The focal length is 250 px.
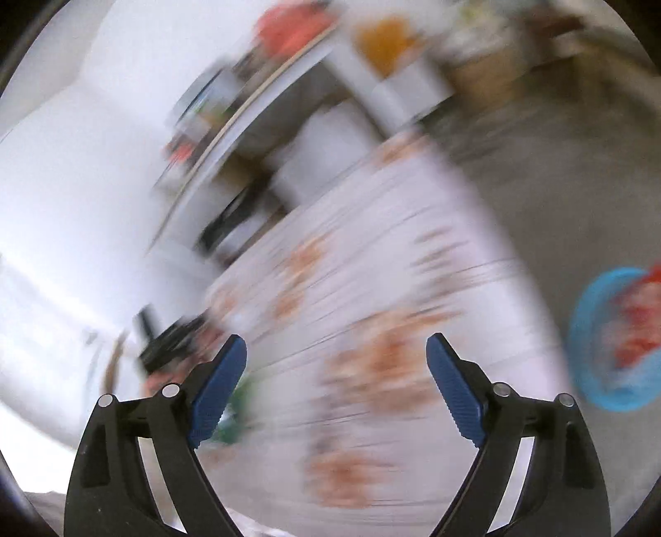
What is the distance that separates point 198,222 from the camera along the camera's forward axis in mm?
1471

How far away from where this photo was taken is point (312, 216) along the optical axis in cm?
43.2

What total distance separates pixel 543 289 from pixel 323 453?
0.629 metres

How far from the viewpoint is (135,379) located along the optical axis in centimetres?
114.5

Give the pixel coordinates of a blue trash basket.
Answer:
(587, 343)

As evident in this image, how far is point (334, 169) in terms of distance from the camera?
1.209m

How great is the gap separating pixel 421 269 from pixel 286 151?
1179mm

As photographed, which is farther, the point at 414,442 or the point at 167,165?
the point at 167,165

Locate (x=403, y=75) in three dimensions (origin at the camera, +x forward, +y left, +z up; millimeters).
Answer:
(1063, -361, 1086)

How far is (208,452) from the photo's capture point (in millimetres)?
299

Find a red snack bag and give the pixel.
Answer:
(636, 331)

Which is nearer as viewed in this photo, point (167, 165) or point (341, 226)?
point (341, 226)

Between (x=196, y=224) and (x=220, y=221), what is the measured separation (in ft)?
1.662

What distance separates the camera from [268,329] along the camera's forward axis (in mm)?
355

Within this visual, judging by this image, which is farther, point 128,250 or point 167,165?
point 128,250

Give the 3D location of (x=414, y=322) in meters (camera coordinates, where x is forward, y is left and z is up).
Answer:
(0.206, -0.065, -0.042)

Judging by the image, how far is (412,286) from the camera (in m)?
0.226

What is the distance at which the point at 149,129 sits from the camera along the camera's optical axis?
159.7cm

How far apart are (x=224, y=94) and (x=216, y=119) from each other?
10.7cm
